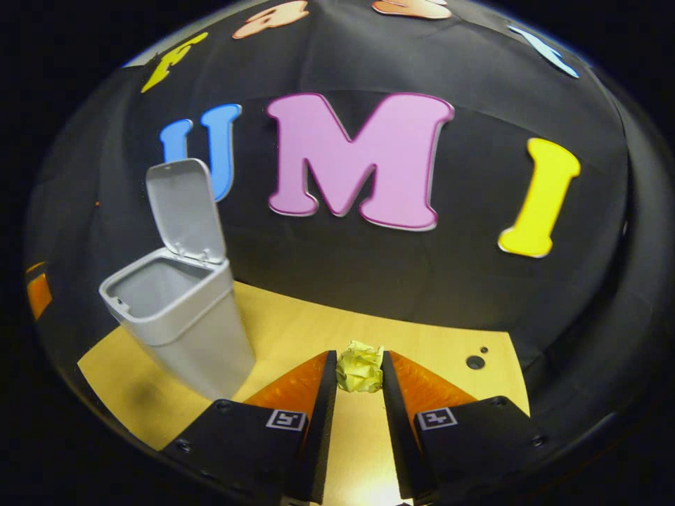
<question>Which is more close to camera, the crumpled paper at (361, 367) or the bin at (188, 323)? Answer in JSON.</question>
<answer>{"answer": "crumpled paper"}</answer>
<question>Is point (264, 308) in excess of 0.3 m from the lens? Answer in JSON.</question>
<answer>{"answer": true}</answer>
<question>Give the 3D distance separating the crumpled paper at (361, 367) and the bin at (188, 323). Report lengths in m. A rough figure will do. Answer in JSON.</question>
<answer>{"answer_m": 0.23}</answer>
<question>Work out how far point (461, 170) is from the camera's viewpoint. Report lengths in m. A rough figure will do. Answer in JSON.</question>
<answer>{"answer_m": 0.33}</answer>
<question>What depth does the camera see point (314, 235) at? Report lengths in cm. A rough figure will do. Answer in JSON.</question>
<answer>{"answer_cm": 49}</answer>
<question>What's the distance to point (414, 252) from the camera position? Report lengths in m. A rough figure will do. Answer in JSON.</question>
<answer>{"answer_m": 0.45}</answer>
